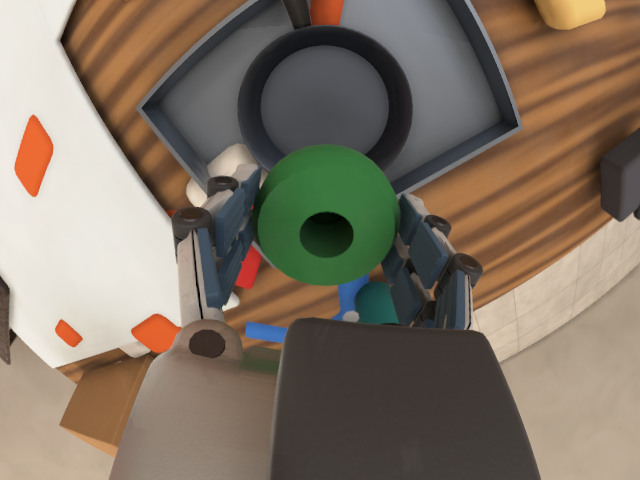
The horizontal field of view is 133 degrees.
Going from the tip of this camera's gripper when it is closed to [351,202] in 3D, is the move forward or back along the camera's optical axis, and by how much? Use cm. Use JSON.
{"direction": "back", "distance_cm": 1.9}

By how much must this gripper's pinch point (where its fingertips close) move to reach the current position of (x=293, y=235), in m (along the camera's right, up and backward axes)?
(-0.017, -0.004, 0.009)

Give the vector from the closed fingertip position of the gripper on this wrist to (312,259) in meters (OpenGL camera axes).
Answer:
(-0.007, -0.017, 0.001)

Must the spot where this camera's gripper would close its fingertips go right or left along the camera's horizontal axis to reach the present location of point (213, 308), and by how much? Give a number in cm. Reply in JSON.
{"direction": "left", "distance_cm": 3.0}

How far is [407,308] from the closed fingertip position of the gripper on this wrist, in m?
0.061

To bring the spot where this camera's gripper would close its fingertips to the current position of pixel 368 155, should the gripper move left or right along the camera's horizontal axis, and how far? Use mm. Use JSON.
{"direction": "right", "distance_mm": 42}

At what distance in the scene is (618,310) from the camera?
132.9 cm

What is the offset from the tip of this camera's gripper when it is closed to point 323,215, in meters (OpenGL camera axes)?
(-0.001, 0.009, -0.025)

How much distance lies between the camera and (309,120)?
233 mm

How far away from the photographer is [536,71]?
19.5 centimetres

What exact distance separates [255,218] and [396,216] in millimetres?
74

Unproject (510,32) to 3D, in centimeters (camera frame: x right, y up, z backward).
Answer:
(19.7, 21.4, -17.7)

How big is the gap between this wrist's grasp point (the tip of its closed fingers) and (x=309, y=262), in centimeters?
2.1

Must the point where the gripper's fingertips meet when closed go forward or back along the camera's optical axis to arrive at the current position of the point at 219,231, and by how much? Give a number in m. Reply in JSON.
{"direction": "back", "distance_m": 0.052}

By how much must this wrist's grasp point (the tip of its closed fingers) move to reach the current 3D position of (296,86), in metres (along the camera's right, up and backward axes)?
(-0.024, 0.128, -0.066)

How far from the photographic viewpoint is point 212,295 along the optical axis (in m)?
0.063

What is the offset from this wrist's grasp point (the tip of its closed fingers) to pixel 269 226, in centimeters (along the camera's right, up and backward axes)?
(-2.9, 0.0, 1.1)

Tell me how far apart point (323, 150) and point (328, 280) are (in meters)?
0.073

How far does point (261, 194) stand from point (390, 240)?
0.235 feet

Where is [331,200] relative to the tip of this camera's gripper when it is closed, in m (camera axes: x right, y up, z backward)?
(0.002, 0.012, 0.019)
